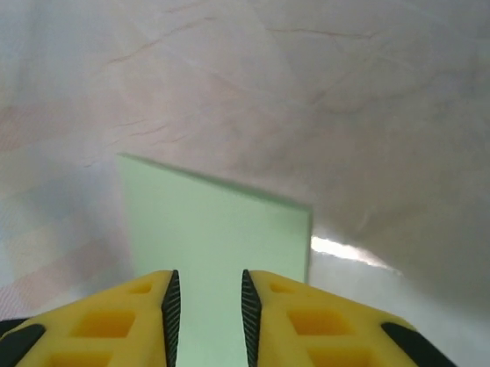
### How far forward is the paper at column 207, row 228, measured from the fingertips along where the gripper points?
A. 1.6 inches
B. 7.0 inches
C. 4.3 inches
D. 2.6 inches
A. 1.6 inches

